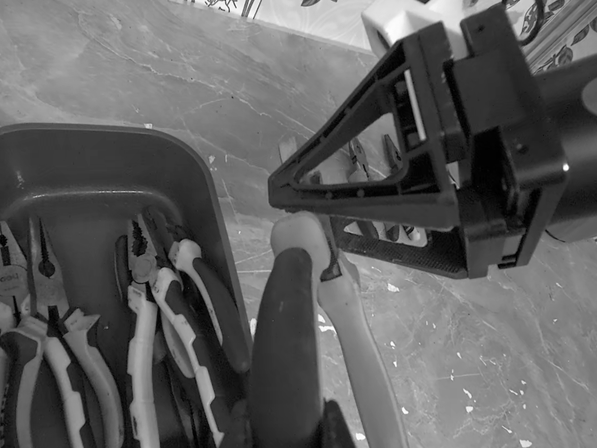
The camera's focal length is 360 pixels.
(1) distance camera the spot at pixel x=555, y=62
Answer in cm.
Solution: 76.2 centimetres
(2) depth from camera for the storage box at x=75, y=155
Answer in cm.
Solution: 25.9 centimetres
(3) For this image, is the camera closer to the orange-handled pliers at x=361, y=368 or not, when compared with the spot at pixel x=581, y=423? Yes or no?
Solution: yes
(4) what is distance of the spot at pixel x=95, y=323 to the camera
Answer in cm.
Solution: 23.0 centimetres
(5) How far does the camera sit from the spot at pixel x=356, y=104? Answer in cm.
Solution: 17.0 centimetres
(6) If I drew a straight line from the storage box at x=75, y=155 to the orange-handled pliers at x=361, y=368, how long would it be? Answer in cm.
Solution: 24.5 centimetres
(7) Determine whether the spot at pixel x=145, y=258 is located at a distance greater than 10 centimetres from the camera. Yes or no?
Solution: yes
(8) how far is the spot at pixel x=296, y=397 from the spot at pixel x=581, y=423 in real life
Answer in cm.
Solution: 49.7 centimetres
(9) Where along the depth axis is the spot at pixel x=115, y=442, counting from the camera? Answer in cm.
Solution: 21.3 centimetres
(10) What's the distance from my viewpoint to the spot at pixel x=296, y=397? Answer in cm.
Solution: 7.9 centimetres
